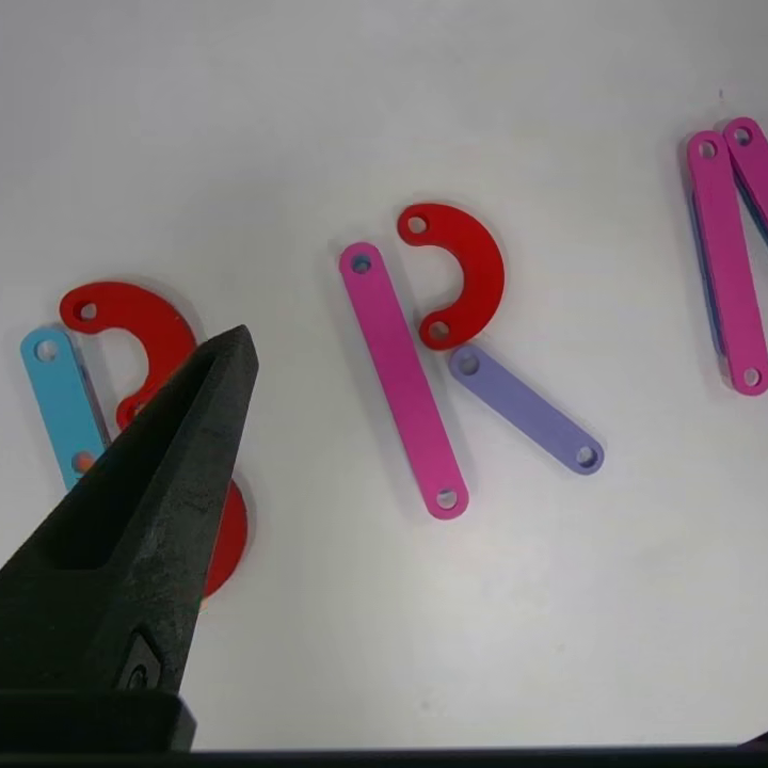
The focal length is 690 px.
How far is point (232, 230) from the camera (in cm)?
31.6
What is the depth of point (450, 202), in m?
0.328
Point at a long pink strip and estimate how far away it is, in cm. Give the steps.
Position in the image: (706, 150)
Opposite edges: (702, 132), (752, 395)
Size in pixels = √((752 - 702)² + (395 - 132)²) = 268 px
Physical size ≈ 13.0 cm
Distance from the camera = focal length · physical size / size in pixels = 690 · 13.0 / 268 = 33.5 cm
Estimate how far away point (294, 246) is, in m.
0.319
